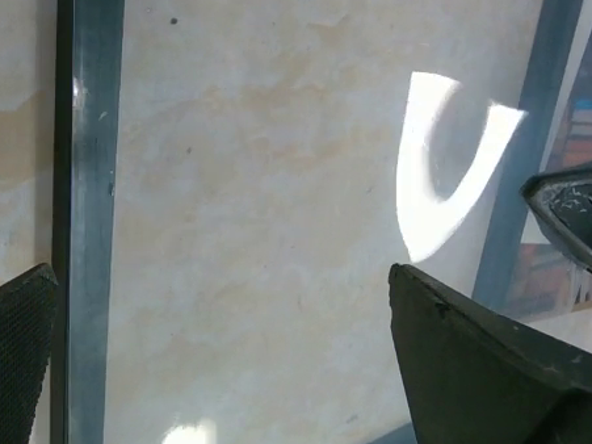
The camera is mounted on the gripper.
Q1. does the point at (466,179) exceed 780 millimetres in distance from the camera
(Y/N)
A1. N

Q2. am i right that the point at (106,235) is further from camera than the point at (361,29)
(Y/N)
A2. N

Q3. What's the length of the vector from the point at (466,179) to the point at (143,418) (mm)?
A3. 247

Q4. Tell me how far it is between the point at (361,29) and the point at (106,235). Give it in mm.
A4. 155

Q5. Now find how far the point at (112,438) is from the point at (398,100). Give it in mm.
A5. 220

Q6. The point at (112,438) and the point at (398,100): which one is nearer to the camera?
A6. point at (112,438)

